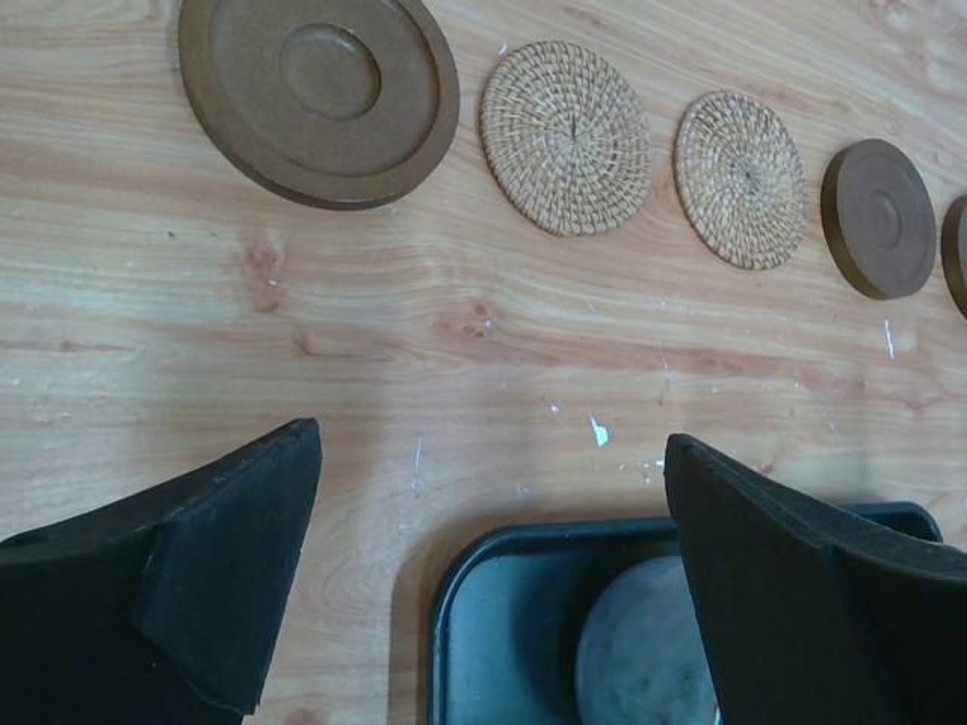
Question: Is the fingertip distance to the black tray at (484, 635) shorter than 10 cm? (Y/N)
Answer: N.

